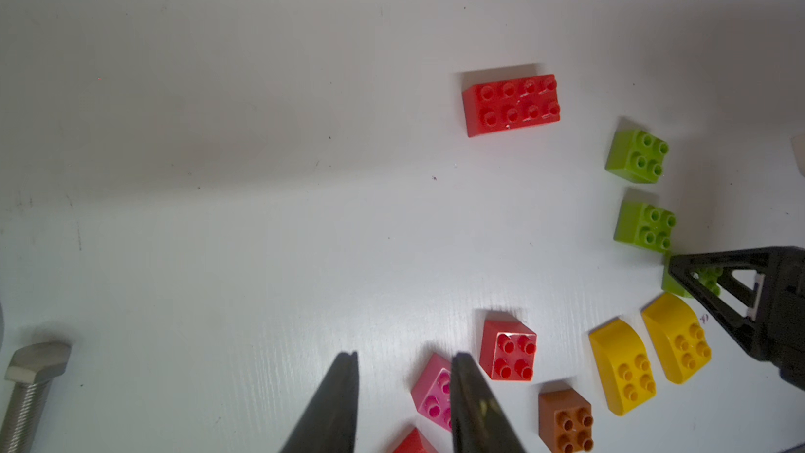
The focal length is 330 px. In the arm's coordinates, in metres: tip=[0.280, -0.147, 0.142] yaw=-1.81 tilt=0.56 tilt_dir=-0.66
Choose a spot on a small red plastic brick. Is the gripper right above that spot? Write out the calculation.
Small red plastic brick: pixel (515, 103)
Where the gripper would land: (357, 271)
Gap right in the picture ≈ 0.108 m
Gap up in the picture ≈ 0.108 m
Picture right, in the arm's axes = (cos(yaw), sin(yaw)) = (cos(-1.81), sin(-1.81)) = (-0.237, -0.972)
Picture up, in the arm's axes = (-sin(yaw), cos(yaw)) = (0.972, -0.237)
Move = gap right × picture right + gap up × picture up = 0.108 × (-0.237, -0.972) + 0.108 × (0.972, -0.237) = (0.079, -0.131) m
Goal = tip + move = (0.280, -0.147) + (0.079, -0.131) = (0.359, -0.278) m
Distance to move = √(0.079² + (-0.131)²) = 0.153 m
Lined up (within 0.02 m)? 0.153 ≥ 0.02, so no
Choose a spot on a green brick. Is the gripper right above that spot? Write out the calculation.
Green brick: pixel (638, 150)
Where the gripper would land: (357, 271)
Gap right in the picture ≈ 0.211 m
Gap up in the picture ≈ 0.079 m
Picture right, in the arm's axes = (cos(yaw), sin(yaw)) = (cos(-1.81), sin(-1.81)) = (-0.237, -0.972)
Picture up, in the arm's axes = (-sin(yaw), cos(yaw)) = (0.972, -0.237)
Move = gap right × picture right + gap up × picture up = 0.211 × (-0.237, -0.972) + 0.079 × (0.972, -0.237) = (0.027, -0.224) m
Goal = tip + move = (0.280, -0.147) + (0.027, -0.224) = (0.307, -0.371) m
Distance to move = √(0.027² + (-0.224)²) = 0.226 m
Lined up (within 0.02 m)? 0.226 ≥ 0.02, so no
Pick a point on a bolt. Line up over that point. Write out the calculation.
Bolt: pixel (38, 363)
Where the gripper would land: (357, 271)
Gap right in the picture ≈ -0.168 m
Gap up in the picture ≈ -0.033 m
Picture right, in the arm's axes = (cos(yaw), sin(yaw)) = (cos(-1.81), sin(-1.81)) = (-0.237, -0.972)
Picture up, in the arm's axes = (-sin(yaw), cos(yaw)) = (0.972, -0.237)
Move = gap right × picture right + gap up × picture up = -0.168 × (-0.237, -0.972) + (-0.033) × (0.972, -0.237) = (0.008, 0.171) m
Goal = tip + move = (0.280, -0.147) + (0.008, 0.171) = (0.288, 0.024) m
Distance to move = √(0.008² + 0.171²) = 0.171 m
Lined up before moving (within 0.02 m)? 0.171 ≥ 0.02, so no
